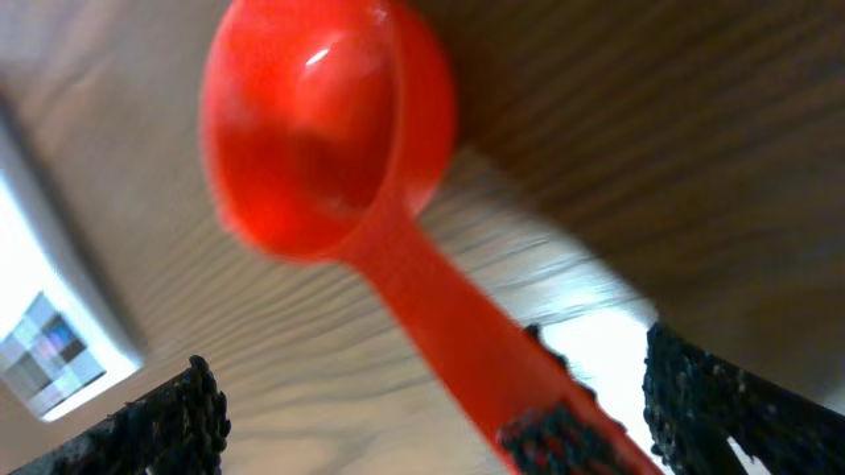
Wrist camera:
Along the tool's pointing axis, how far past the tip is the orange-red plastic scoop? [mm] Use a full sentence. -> Along where the gripper points, the separation between its tips and the orange-red plastic scoop is 51 mm.
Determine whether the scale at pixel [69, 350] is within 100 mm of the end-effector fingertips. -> No.
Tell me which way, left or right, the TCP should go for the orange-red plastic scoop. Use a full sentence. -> The lateral correction needed for the orange-red plastic scoop is to the left.
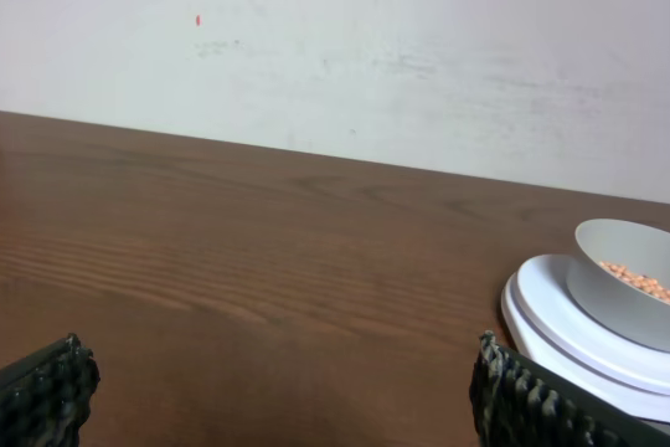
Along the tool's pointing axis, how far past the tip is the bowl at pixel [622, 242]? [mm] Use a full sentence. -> Along where the gripper points, the separation between its tips and the bowl is 234 mm.
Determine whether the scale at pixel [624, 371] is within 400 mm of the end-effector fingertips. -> Yes.
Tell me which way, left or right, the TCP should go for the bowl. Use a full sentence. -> The lateral correction needed for the bowl is to the right.
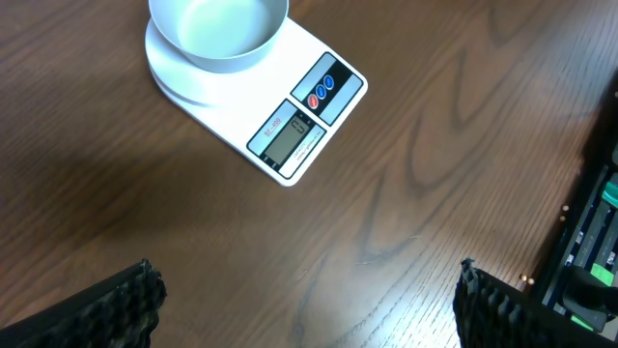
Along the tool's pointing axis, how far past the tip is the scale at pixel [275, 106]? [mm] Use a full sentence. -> Along where the gripper points, the separation between its tips and the scale is 251 mm.
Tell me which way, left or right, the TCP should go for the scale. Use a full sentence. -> The lateral correction needed for the scale is to the left.
